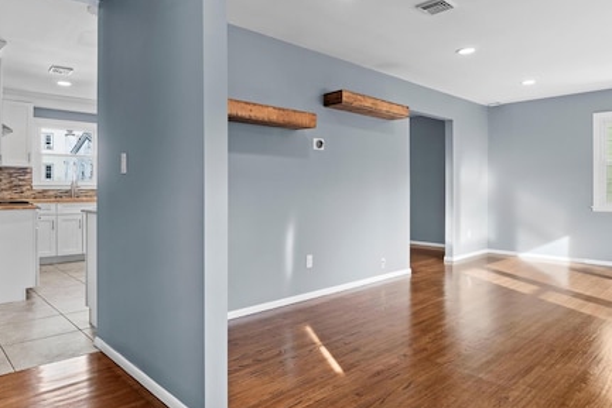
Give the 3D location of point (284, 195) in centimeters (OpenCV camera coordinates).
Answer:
(-21, -8, 411)

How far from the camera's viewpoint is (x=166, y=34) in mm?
2236

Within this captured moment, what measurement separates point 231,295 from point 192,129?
6.69 ft

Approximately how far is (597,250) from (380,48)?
14.8 ft

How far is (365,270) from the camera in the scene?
503 cm

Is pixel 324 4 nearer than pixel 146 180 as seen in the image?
No

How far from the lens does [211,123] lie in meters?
1.99

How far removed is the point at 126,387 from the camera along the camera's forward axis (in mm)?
2443

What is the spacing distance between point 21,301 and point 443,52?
4832 mm

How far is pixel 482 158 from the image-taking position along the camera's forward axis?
7.26m

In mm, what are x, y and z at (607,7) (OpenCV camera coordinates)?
(2288, -1500, 3475)

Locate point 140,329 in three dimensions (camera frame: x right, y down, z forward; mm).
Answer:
(-965, 731, 2517)

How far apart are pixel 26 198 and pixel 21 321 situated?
349 cm

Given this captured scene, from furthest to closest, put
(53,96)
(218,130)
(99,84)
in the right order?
(53,96), (99,84), (218,130)

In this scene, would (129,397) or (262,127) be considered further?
(262,127)

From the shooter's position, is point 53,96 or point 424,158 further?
point 424,158

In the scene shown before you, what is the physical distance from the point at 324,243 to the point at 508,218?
4079 mm

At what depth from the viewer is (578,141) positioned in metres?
6.51

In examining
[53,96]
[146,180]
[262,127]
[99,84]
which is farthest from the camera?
[53,96]

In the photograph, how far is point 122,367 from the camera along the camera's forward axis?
269 centimetres

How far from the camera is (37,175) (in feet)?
21.4

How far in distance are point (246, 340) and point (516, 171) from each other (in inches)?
221

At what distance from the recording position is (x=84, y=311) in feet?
12.9
